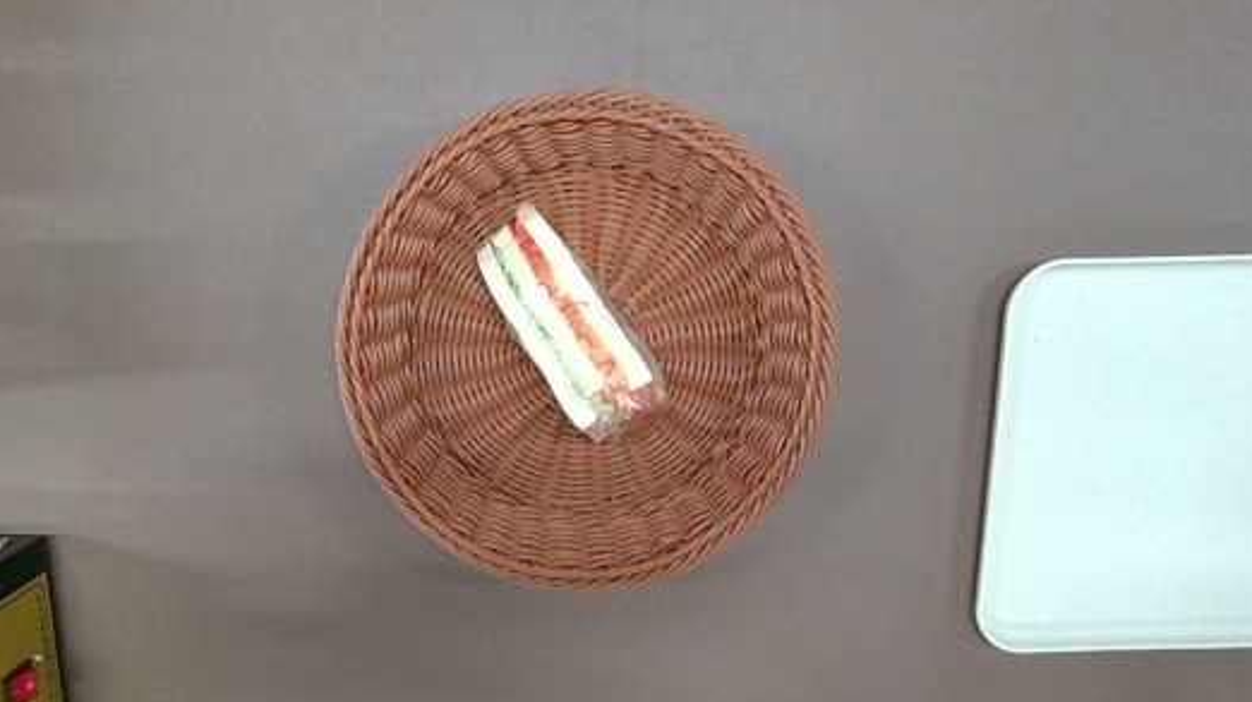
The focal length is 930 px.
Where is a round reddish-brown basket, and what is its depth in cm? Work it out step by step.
Location: (418, 442)
Opposite edges: (336, 339), (835, 339)
Apparent size = 835 - 336 = 499 px
Actual size ≈ 29.1 cm
Depth = focal length × actual size / apparent size = 930 × 29.1 / 499 = 54.2 cm
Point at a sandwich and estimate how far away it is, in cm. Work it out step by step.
Location: (572, 327)
Opposite edges: (526, 348), (602, 298)
Apparent size = √((602 - 526)² + (348 - 298)²) = 91 px
Actual size ≈ 4.8 cm
Depth = focal length × actual size / apparent size = 930 × 4.8 / 91 = 49.1 cm
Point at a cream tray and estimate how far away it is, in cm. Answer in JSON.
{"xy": [1159, 454], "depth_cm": 61.2}
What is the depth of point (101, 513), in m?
0.633
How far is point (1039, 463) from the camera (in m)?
0.614
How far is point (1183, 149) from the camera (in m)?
0.565
